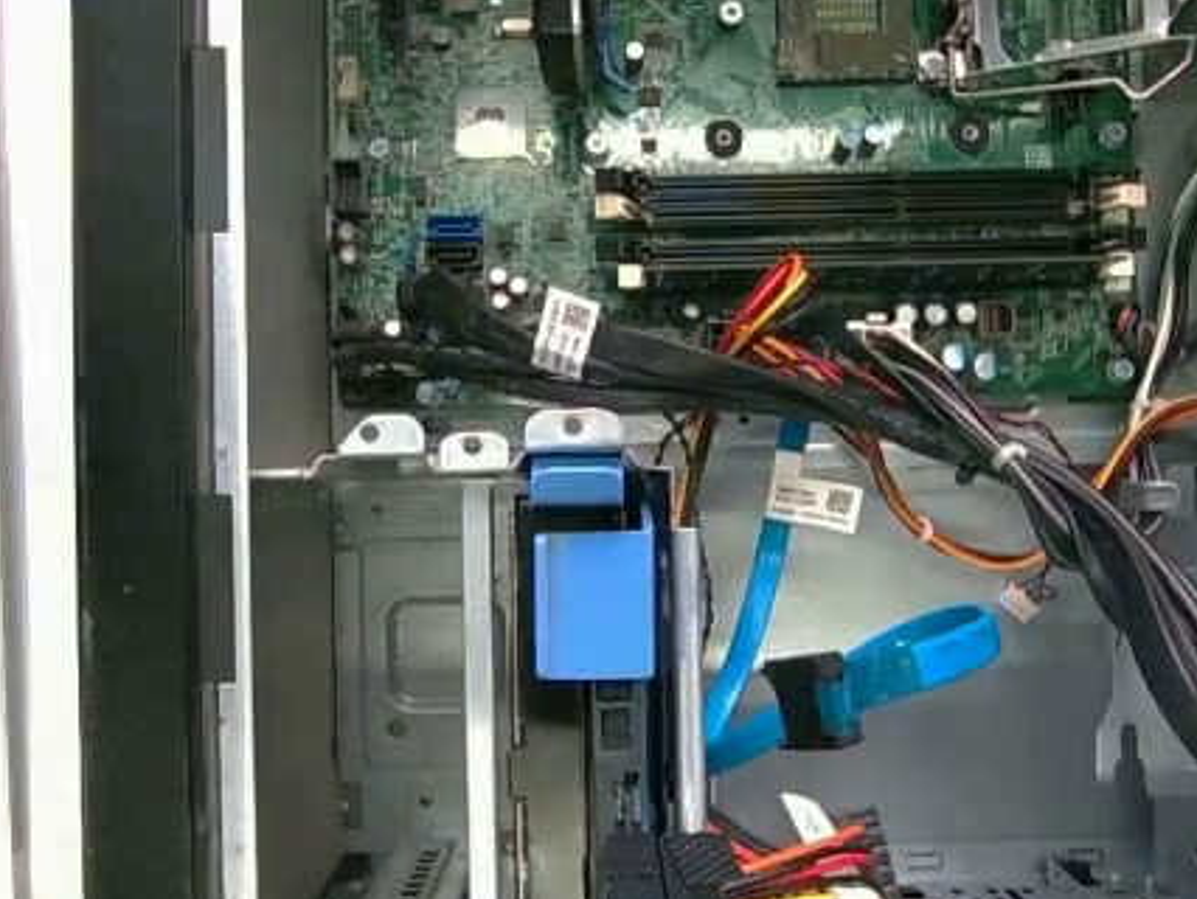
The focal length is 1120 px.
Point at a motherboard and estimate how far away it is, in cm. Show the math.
Location: (681, 29)
Endpoints: (332, 84), (1133, 84)
Size in the image = 1133 − 332 = 801 px
Real size ≈ 23.8 cm
Distance from the camera = focal length × real size / size in the image = 1120 × 23.8 / 801 = 33.3 cm
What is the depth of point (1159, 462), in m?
0.319
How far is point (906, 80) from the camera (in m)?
0.339
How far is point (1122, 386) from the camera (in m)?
0.337
